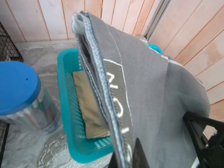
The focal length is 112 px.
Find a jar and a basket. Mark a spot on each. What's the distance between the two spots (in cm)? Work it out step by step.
Jar: pixel (3, 86), depth ≈ 13.8 cm
Basket: pixel (65, 87), depth ≈ 25.3 cm
Difference in the image plane ≈ 1.7 cm
Depth difference = 25.3 − 13.8 = 11.5 cm
Distance = √(difference in the image plane² + depth difference²) = √(1.7² + 11.5²) = 11.6 cm
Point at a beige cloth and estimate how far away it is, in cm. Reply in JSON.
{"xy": [90, 108], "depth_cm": 33.0}
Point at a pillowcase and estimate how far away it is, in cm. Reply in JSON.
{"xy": [152, 89], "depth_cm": 17.5}
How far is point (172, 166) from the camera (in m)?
0.171
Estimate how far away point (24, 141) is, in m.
0.268
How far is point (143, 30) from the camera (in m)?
0.610
